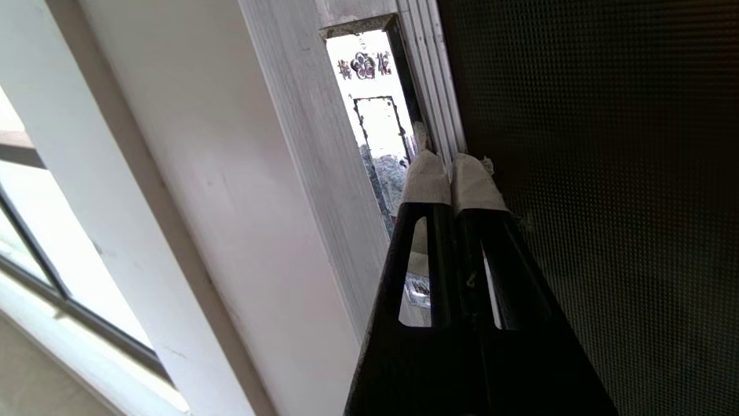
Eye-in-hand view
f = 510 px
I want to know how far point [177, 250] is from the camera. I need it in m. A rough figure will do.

It's about 0.81 m away.

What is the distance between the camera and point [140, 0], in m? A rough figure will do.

0.52 m, roughly.

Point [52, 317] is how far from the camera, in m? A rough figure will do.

Its depth is about 2.01 m.

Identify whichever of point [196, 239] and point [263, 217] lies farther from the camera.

Point [196, 239] is the more distant one.

